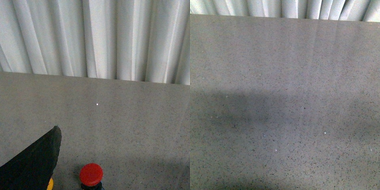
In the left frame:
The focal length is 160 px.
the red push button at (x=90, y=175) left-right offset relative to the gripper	left 4.0cm
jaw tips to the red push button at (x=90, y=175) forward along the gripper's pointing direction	8.2cm
